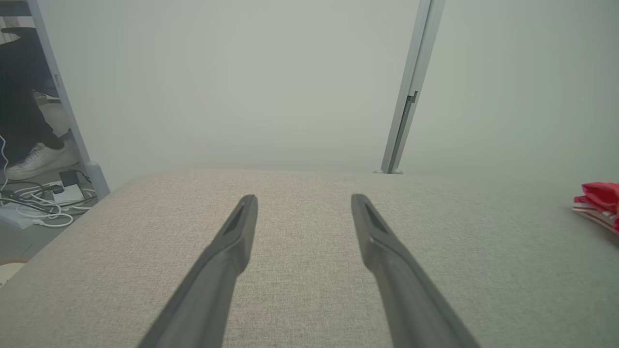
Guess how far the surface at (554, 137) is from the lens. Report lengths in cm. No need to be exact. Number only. 80
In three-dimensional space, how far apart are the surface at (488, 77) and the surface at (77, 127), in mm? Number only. 1272
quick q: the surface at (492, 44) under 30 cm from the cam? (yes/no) No.
